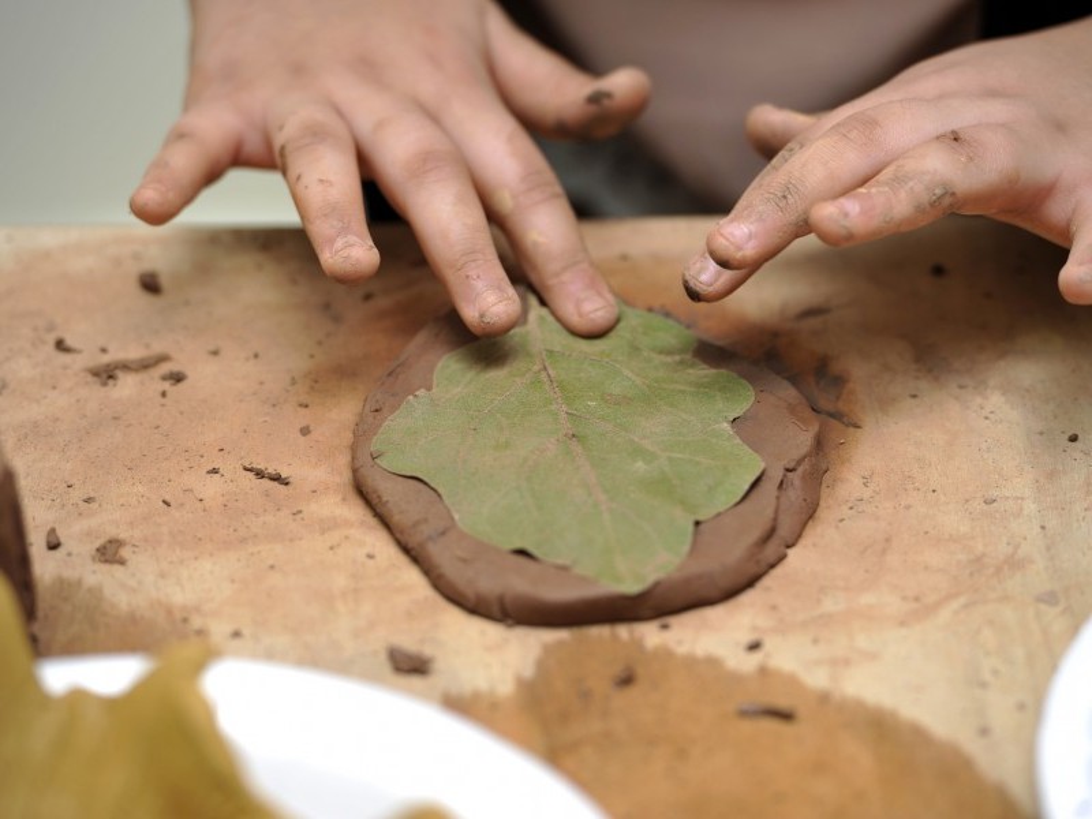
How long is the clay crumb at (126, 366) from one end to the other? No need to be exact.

Approximately 2 cm.

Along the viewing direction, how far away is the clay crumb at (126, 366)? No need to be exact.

Approximately 44 cm.

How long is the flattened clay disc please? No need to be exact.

Approximately 9 cm.

